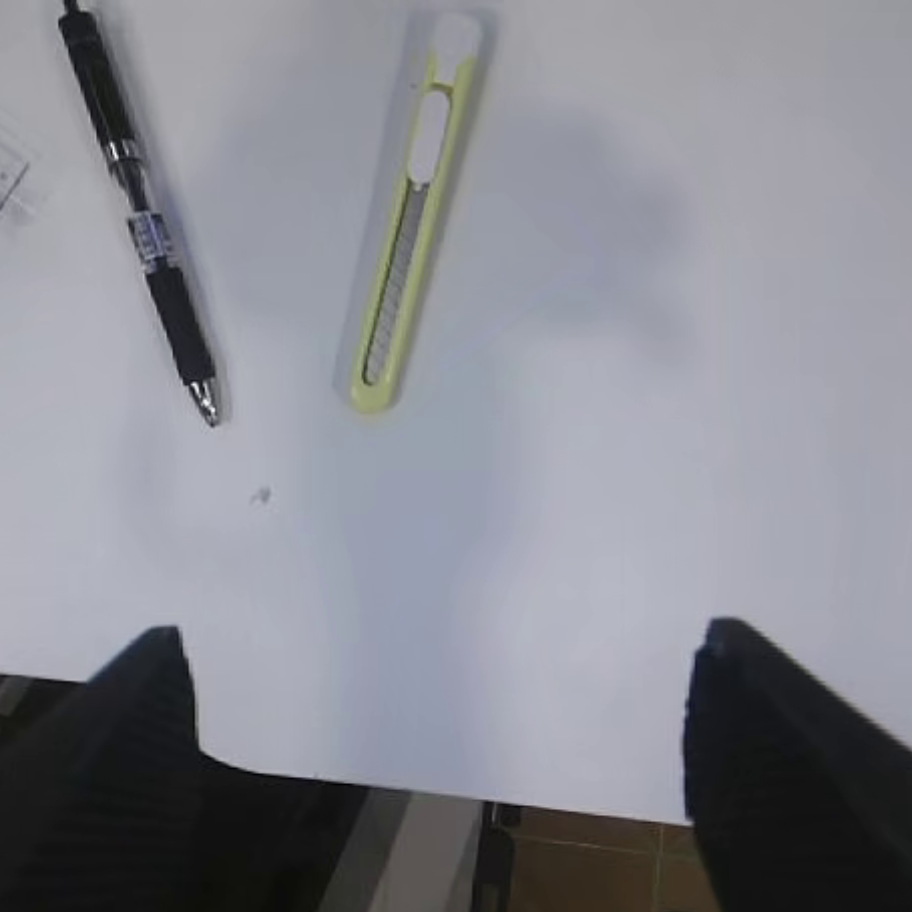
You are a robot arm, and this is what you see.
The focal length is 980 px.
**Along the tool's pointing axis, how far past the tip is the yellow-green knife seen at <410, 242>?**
8.4 inches.

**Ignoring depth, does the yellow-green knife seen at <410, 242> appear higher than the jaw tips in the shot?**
Yes.

